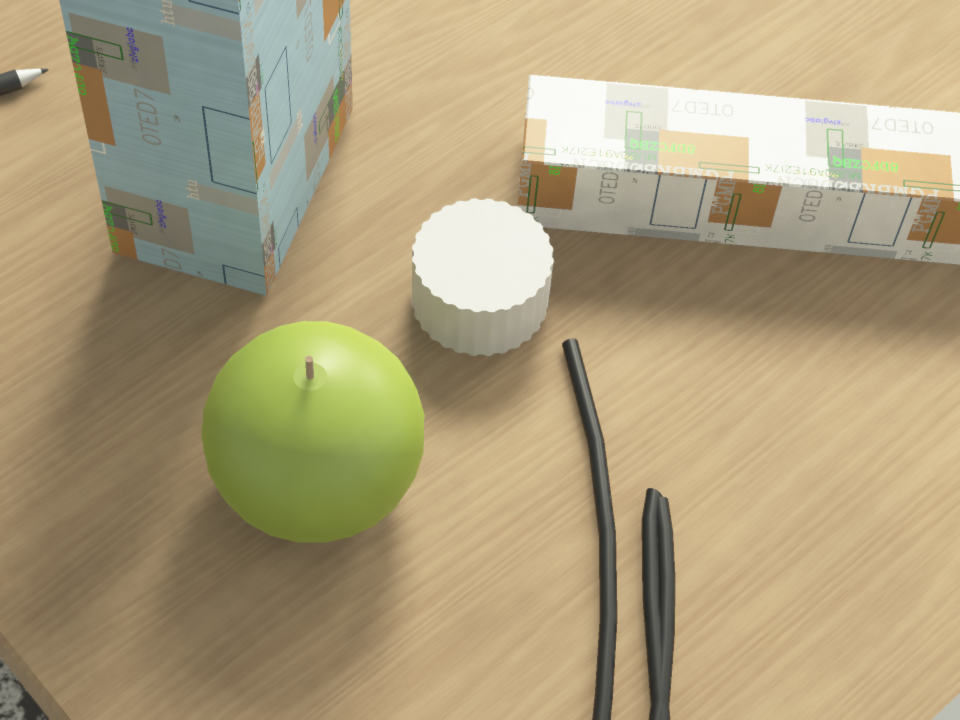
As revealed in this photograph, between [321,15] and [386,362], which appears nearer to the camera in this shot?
[386,362]

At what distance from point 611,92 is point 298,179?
124 millimetres

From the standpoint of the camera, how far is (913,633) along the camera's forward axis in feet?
2.035

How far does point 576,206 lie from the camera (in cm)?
69.6

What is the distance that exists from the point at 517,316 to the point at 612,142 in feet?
0.256

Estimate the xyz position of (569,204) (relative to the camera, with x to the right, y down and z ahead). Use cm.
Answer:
(3.4, -5.9, 69.5)

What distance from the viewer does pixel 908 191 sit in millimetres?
676

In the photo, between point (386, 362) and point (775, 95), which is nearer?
point (386, 362)

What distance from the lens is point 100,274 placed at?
688 millimetres

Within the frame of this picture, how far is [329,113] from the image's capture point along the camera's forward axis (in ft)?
2.305

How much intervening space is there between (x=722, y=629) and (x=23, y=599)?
0.236 metres

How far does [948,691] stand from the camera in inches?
23.98

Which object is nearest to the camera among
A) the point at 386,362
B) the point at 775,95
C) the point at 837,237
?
the point at 386,362

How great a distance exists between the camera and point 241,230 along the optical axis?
65.5 centimetres

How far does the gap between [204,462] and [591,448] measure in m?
0.137

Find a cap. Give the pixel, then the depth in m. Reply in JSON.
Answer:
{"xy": [481, 276], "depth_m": 0.660}

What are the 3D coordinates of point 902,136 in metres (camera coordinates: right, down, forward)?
(0.160, -0.084, 0.690)

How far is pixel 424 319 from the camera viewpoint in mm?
674
